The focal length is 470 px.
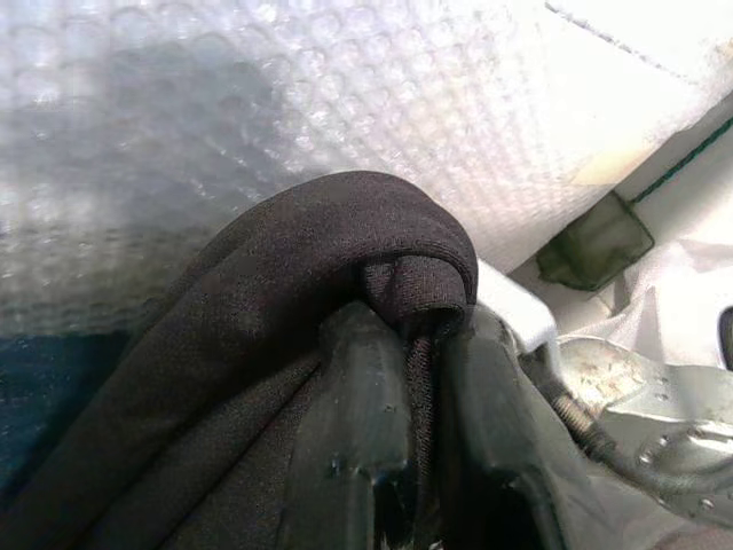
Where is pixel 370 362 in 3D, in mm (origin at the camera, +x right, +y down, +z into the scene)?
(0, 13, 67)

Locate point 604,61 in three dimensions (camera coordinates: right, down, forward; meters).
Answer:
(0.089, -0.081, 0.177)

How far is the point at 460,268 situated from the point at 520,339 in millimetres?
31

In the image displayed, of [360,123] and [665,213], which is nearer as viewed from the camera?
[360,123]

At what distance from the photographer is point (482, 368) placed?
0.066 meters

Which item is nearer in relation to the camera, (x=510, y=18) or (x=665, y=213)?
(x=510, y=18)

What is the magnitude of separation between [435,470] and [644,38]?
0.615 feet

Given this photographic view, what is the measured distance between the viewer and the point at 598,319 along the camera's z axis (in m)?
0.510

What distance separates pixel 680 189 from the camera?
1.451 ft

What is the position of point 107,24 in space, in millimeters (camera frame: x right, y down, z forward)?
(-51, -48, 89)

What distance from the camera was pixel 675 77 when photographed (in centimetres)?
22.0

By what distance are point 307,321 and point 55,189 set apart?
0.074 m

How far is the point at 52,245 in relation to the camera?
0.407ft

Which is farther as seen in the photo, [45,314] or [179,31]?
[45,314]

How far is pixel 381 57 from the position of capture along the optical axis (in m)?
0.124

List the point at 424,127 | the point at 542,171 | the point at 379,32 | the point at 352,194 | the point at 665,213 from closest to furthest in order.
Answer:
1. the point at 352,194
2. the point at 379,32
3. the point at 424,127
4. the point at 542,171
5. the point at 665,213

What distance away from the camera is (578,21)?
0.495 ft

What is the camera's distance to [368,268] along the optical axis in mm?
81

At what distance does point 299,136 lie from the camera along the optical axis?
0.428 feet

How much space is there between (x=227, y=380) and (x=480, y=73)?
11.9cm

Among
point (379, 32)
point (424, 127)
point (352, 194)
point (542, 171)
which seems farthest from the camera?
point (542, 171)

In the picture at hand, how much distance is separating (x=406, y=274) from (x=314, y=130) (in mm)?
70
